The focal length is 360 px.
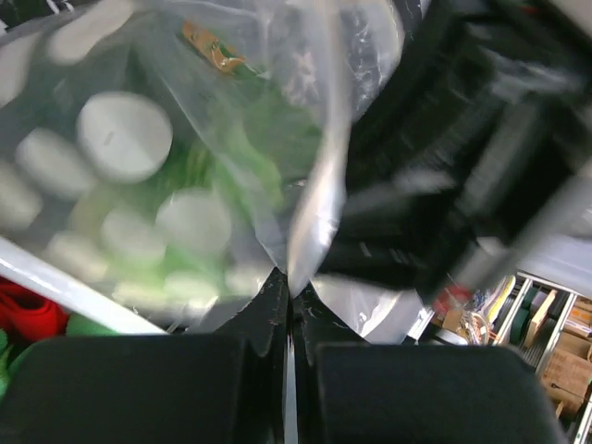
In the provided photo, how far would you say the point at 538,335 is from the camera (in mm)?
3304

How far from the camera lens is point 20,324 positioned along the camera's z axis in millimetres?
198

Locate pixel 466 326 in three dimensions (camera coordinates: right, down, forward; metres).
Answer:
(1.405, 0.844, 2.974)

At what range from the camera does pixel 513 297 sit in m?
3.539

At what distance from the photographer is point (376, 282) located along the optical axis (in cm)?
14.9

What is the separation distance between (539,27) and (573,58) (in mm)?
12

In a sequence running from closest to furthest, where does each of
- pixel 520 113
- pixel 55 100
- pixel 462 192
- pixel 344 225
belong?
pixel 520 113, pixel 462 192, pixel 344 225, pixel 55 100

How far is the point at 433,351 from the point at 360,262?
114 mm

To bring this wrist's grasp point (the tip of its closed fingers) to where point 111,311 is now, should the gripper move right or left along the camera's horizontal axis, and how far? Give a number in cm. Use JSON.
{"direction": "left", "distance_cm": 10.3}

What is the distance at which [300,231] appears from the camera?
0.411ft

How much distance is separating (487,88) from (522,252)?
0.052m

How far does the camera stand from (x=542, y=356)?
3.109 m

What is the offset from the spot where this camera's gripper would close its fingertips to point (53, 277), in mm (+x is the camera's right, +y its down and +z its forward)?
(-118, 7, 27)

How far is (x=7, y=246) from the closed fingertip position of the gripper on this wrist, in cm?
12.8

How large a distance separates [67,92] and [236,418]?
0.670 ft

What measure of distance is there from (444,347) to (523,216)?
8.8 cm

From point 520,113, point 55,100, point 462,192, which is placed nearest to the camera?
point 520,113

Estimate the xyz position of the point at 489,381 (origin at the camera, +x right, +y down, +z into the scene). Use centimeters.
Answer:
(1.7, 1.4, 3.2)

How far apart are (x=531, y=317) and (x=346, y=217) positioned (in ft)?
13.202

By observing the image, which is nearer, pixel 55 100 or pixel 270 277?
pixel 270 277

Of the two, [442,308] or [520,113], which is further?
[442,308]

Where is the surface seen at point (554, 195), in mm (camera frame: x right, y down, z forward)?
(69, -8, 96)

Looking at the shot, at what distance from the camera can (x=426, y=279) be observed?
0.137 m

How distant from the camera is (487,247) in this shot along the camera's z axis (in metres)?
0.108

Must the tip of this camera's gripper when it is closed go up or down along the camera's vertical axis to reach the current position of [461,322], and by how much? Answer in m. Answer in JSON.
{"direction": "down", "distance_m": 0.799}

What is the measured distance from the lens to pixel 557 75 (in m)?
0.076

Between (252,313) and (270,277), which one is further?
(270,277)
